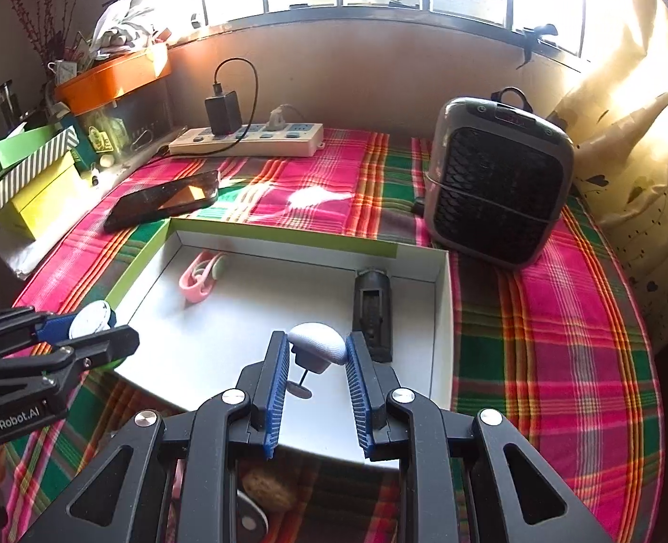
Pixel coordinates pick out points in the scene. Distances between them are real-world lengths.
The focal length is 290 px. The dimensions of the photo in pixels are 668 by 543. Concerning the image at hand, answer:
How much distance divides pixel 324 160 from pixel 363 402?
0.351 m

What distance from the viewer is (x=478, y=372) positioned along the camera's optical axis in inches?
6.88

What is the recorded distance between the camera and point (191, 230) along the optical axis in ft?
0.798

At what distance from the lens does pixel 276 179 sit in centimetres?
34.2

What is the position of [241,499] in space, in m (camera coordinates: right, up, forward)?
(-0.043, -0.112, 0.106)

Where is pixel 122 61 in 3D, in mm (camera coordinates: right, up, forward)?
(-362, 369, 306)

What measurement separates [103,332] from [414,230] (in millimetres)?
261

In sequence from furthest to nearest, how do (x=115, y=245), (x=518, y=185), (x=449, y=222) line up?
(x=115, y=245) > (x=449, y=222) > (x=518, y=185)

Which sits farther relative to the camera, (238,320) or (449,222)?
(449,222)

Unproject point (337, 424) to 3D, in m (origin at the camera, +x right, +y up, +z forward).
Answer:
(0.003, -0.090, 0.155)

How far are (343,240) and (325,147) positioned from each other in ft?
0.816

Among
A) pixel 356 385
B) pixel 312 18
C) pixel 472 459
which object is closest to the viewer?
pixel 472 459

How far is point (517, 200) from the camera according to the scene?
0.184 meters

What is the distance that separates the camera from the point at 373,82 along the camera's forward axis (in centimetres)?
41.4

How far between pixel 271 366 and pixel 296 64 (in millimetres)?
518

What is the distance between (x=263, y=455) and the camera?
6.5 cm

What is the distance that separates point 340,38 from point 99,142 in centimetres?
52.0

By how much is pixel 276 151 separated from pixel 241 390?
14.46 inches

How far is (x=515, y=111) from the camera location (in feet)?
0.517

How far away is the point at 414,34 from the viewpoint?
33.3 cm

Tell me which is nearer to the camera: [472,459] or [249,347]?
[472,459]

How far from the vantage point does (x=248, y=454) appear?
6.5 centimetres

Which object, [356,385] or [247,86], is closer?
[356,385]
